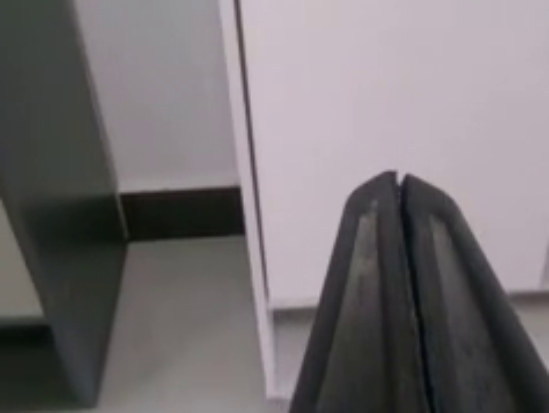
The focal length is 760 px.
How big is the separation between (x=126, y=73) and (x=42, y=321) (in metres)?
0.306

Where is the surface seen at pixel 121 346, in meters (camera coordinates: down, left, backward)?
(0.159, 0.173, -0.878)

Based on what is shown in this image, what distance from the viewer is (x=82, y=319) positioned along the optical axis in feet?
2.607

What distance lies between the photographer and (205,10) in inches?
32.84

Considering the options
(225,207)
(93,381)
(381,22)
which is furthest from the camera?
(225,207)

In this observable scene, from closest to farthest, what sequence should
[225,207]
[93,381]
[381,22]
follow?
[381,22], [93,381], [225,207]

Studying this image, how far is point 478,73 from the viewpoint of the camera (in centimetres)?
55.9

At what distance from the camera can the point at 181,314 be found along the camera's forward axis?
90.6cm

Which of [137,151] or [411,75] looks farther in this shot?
[137,151]

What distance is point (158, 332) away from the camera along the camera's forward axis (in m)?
0.889

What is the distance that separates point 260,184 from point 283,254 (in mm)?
80

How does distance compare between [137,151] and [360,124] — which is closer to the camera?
[360,124]

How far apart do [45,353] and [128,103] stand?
0.985 feet

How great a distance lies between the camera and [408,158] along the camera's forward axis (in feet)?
1.989

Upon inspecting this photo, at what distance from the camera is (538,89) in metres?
0.567

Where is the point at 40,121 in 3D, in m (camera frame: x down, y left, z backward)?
(-0.075, 0.210, -0.711)

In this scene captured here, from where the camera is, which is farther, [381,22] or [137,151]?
[137,151]

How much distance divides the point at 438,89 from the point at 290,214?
0.530 ft

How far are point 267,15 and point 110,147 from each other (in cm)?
45.4

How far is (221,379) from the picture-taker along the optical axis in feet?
2.748

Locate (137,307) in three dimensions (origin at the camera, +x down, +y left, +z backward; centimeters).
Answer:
(12.0, 16.1, -91.8)

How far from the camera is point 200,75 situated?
0.885 metres

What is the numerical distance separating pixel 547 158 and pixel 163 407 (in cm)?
47.1
